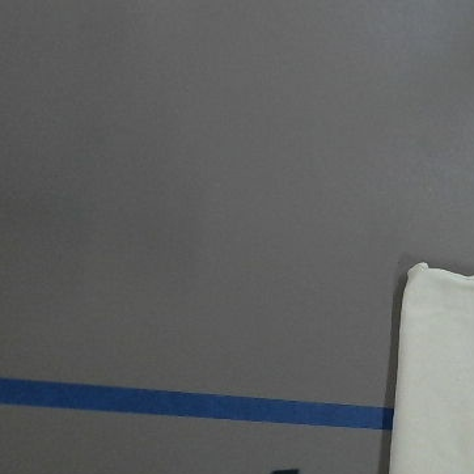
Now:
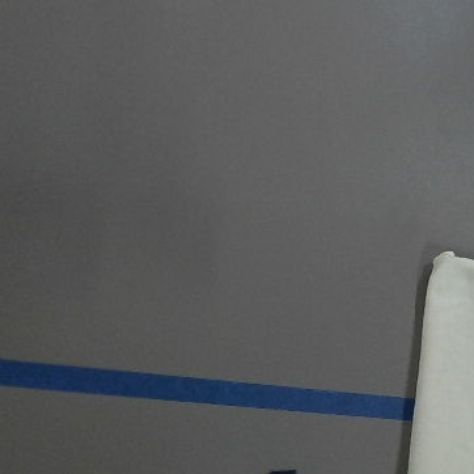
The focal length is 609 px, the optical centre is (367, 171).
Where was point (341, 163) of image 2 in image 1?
[322, 178]
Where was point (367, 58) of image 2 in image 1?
[348, 75]
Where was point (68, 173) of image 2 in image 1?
[55, 193]
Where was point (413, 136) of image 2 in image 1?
[393, 151]
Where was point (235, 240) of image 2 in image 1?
[219, 255]
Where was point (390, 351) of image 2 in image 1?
[371, 361]
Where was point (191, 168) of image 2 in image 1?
[176, 186]
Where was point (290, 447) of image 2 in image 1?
[273, 456]
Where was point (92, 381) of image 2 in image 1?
[80, 396]
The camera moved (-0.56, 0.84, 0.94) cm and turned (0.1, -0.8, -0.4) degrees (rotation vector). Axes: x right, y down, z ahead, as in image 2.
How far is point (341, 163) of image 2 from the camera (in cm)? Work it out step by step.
Match in image 1: (322, 178)
Lens distortion: small
Without the rotation = (322, 178) rotated by (-0.1, 0.8, 0.4) degrees = (330, 179)
Disparity in y = 179 − 163 = 16 px
Pixels from centre = 179 − 171 = 8 px
Depth = (focal length × move down − pixels from centre × move ahead) / disparity = (609 × 0.84 − 8 × 0.94) / 16 = (511.56 − 7.52) / 16 = 504.04 / 16 = 31.5 cm
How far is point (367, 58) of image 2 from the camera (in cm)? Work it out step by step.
Match in image 1: (348, 75)
Lens distortion: small
Without the rotation = (348, 75) rotated by (-0.1, 0.8, 0.4) degrees = (357, 76)
Disparity in y = 76 − 58 = 18 px
Pixels from centre = 76 − 171 = -95 px
Depth = (focal length × move down − pixels from centre × move ahead) / disparity = (609 × 0.84 − (-95) × 0.94) / 18 = (511.56 − (-89.3)) / 18 = 600.86 / 18 = 33.4 cm
